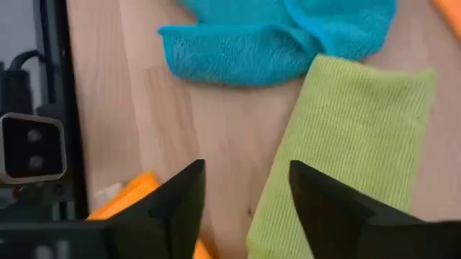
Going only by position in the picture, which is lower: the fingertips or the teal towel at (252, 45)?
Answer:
The fingertips are lower in the picture.
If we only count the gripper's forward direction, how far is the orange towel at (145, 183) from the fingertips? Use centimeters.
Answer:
The orange towel at (145, 183) is 5.6 centimeters ahead.
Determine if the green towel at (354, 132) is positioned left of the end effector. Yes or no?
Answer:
No
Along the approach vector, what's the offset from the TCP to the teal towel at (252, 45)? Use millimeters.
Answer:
88 millimeters in the pointing direction.
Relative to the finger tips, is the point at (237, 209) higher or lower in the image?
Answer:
The point at (237, 209) is lower in the image.
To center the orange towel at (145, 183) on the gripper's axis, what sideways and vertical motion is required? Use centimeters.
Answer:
You'd move 7.4 centimeters left and 4.5 centimeters down.
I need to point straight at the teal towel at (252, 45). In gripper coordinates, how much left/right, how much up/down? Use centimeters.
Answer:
Move the gripper 0.6 centimeters right and 5.3 centimeters up.
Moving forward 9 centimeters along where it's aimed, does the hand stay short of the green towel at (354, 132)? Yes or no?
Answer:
No
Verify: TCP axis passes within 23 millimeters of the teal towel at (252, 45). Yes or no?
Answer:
No
